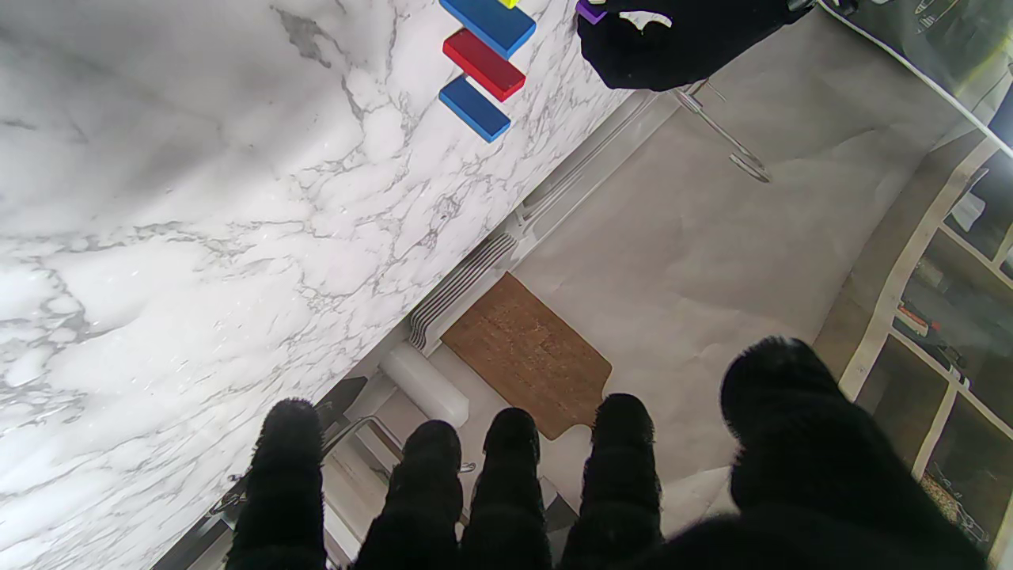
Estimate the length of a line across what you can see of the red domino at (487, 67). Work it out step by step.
Real size: about 4.4 cm
Edges: (449, 37), (515, 90)
Size in the image = sqrt((515 - 449)^2 + (90 - 37)^2) = 85 px
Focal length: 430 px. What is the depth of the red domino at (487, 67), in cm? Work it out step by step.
Distance from the camera = focal length * real size / size in the image = 430 * 4.4 / 85 = 22.3 cm
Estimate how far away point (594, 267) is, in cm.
78.9
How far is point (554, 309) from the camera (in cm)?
77.2
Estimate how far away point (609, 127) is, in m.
0.768
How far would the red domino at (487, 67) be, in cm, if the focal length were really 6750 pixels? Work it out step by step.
Distance from the camera = focal length * real size / size in the image = 6750 * 4.4 / 85 = 349.4 cm
